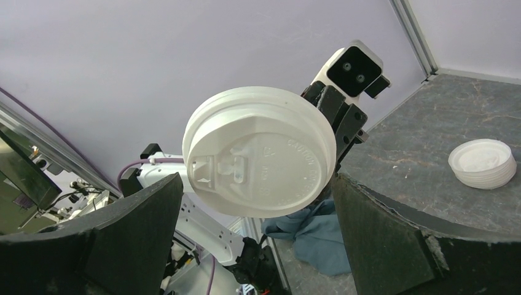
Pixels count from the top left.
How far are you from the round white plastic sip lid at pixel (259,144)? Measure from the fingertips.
approx 0.020 metres
